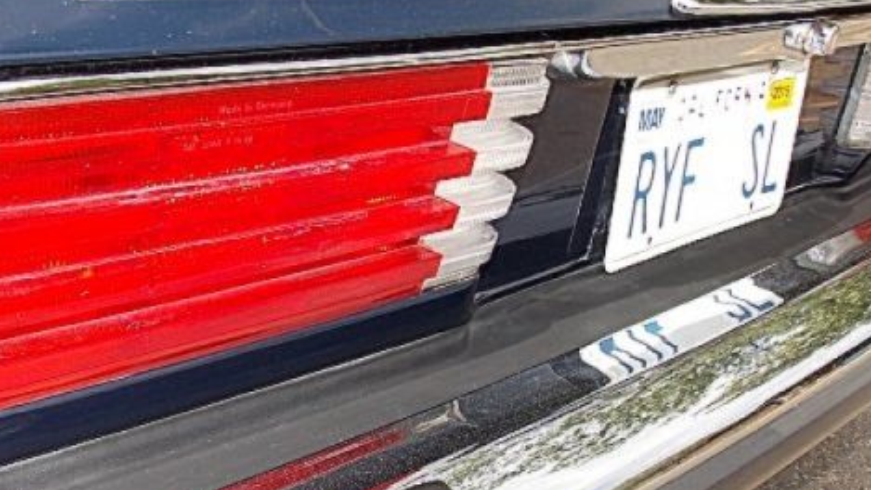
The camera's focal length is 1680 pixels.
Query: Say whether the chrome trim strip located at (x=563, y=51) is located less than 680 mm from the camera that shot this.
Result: No.
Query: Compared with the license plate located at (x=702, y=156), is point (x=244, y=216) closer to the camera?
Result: Yes.
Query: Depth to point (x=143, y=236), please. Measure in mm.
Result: Roughly 960 mm.
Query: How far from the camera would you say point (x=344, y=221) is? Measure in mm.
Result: Roughly 1052 mm.
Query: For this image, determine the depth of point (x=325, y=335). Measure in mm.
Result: Roughly 1109 mm.
